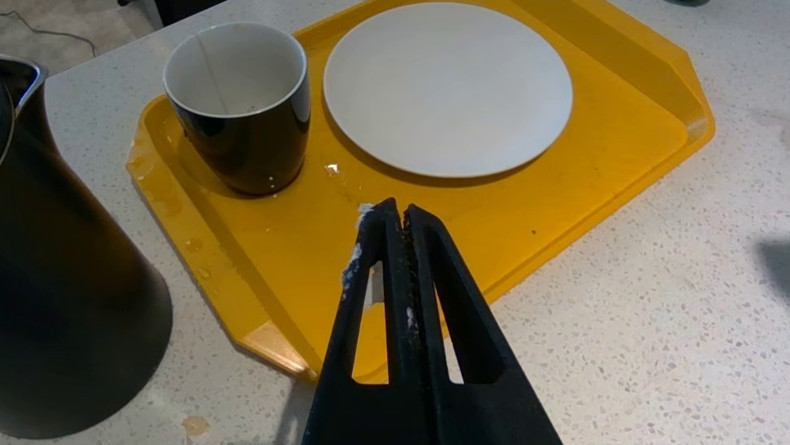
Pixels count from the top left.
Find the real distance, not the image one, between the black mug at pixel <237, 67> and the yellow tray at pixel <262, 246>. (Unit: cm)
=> I'd say 12.8 centimetres.
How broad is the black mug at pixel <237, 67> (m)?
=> 0.083 metres wide.
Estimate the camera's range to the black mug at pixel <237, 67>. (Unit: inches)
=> Depth: 14.8 inches.
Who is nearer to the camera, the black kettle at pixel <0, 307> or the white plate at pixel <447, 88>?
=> The closer one is the black kettle.
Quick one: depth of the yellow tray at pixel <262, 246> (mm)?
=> The depth is 380 millimetres.
